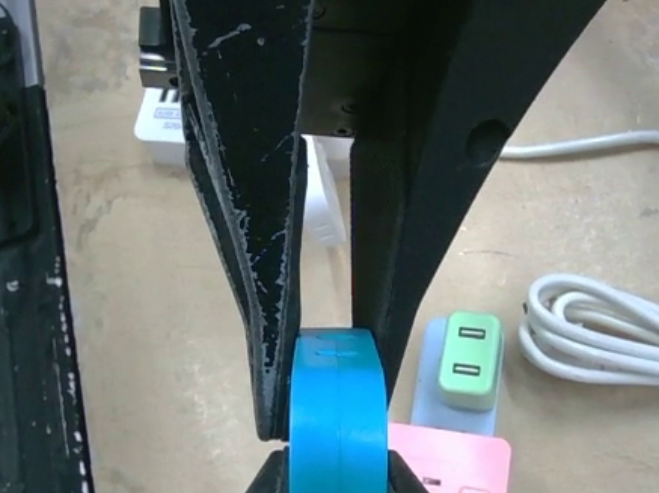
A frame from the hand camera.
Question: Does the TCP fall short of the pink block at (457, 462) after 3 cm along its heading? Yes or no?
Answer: Yes

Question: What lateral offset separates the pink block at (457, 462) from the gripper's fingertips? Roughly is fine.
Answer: Right 5 cm

